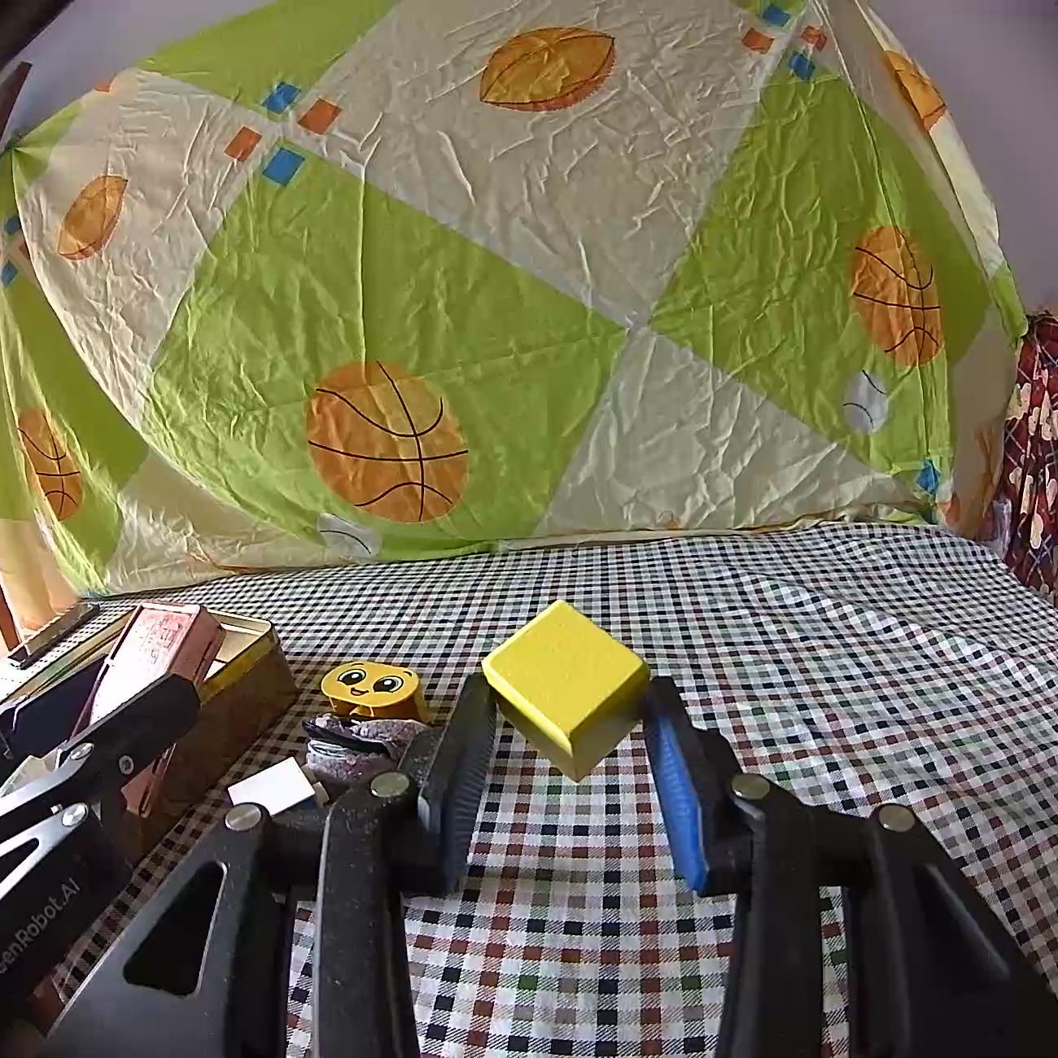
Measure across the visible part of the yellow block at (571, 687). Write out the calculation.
Physical size ≈ 3.4 cm
Opposite edges: (516, 631), (622, 738)
Apparent size = sqrt((622 - 516)^2 + (738 - 631)^2) = 151 px
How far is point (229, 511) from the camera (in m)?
0.455
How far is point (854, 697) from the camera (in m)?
0.245
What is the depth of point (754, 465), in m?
0.458
